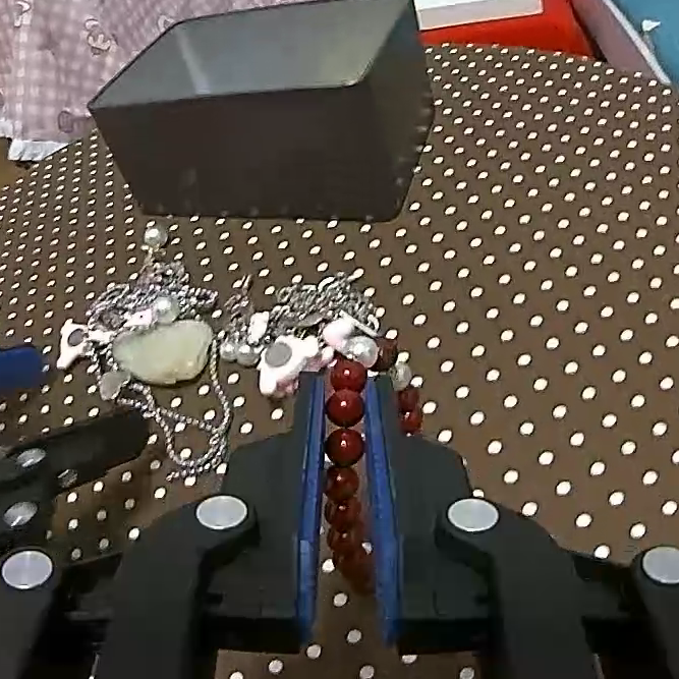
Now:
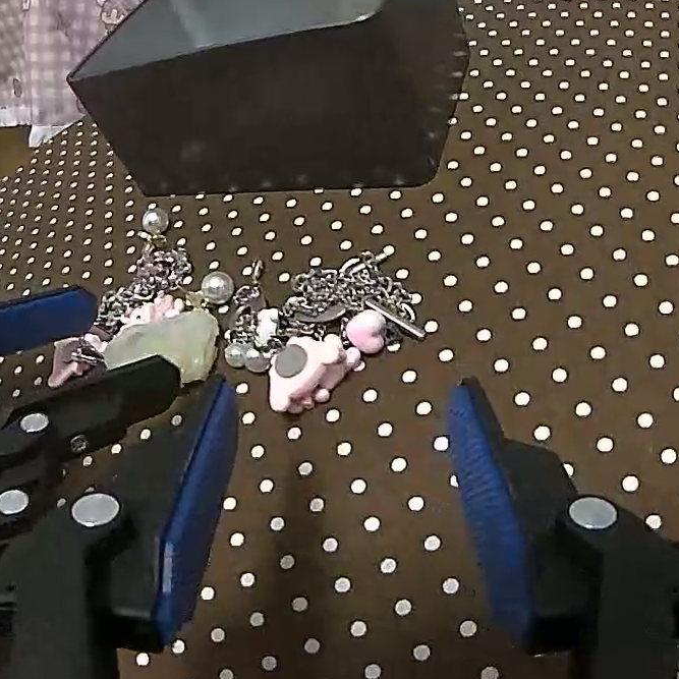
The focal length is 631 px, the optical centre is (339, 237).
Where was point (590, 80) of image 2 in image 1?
[537, 142]
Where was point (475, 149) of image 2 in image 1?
[434, 194]
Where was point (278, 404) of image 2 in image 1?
[266, 389]
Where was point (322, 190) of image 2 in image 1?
[302, 220]
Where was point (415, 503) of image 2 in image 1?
hidden
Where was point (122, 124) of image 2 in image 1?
[128, 151]
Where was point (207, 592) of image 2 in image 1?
hidden
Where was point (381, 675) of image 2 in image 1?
[347, 602]
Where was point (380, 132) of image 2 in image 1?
[357, 175]
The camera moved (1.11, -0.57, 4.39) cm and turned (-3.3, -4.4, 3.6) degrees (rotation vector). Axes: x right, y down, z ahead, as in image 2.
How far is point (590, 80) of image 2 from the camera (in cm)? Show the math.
Same point in image 1: (537, 142)
Lens distortion: too large to triangulate
Depth by eye ≈ 23.4 cm
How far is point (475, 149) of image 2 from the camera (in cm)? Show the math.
Same point in image 1: (434, 194)
Lens distortion: small
Without the rotation = (434, 194) rotated by (3.3, 4.4, -3.6) degrees = (481, 149)
Shift in x = 481 − 475 = 6 px, too small to triangulate
Depth by eye ≈ 22.9 cm
